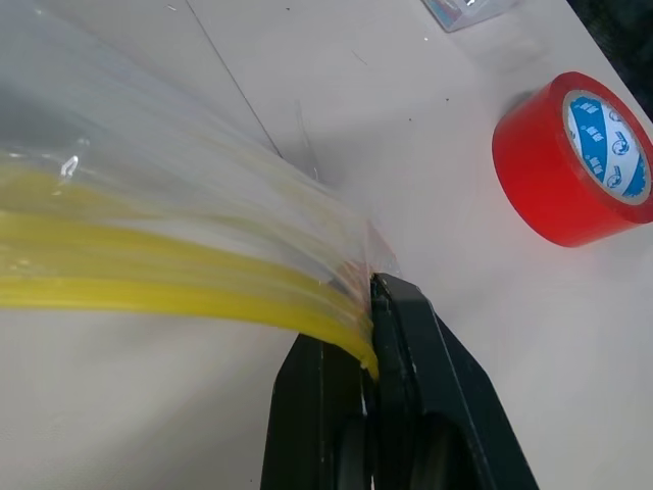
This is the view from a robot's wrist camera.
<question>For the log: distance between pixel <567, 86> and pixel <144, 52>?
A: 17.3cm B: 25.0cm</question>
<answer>B</answer>
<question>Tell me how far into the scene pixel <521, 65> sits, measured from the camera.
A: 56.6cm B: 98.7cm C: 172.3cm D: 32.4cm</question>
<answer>D</answer>
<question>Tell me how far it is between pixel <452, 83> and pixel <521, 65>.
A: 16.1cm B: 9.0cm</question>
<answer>B</answer>
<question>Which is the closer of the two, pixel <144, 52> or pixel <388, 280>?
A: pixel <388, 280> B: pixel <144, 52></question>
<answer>A</answer>
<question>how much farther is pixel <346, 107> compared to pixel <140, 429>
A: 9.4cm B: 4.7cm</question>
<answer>A</answer>
